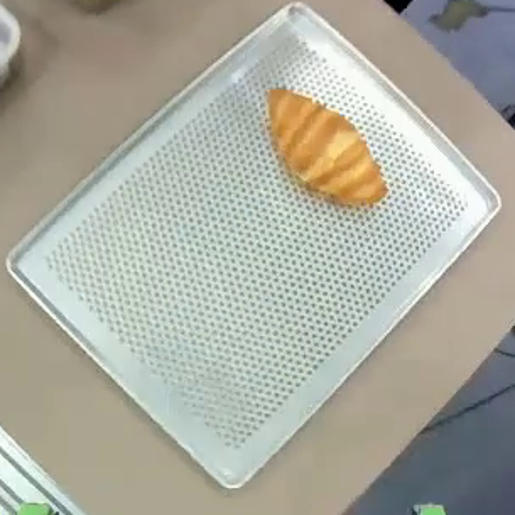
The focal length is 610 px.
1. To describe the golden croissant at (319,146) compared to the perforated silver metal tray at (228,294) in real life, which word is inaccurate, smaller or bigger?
Bigger.
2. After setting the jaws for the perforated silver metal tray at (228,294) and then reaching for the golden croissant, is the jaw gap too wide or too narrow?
Too wide.
